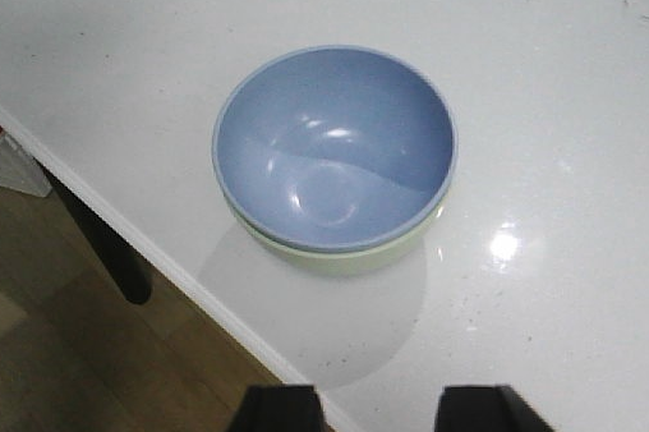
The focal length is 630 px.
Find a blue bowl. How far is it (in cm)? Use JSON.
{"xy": [334, 138], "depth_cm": 40.4}
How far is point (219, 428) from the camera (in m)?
1.153
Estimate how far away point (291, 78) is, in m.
0.377
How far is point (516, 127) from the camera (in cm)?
44.2
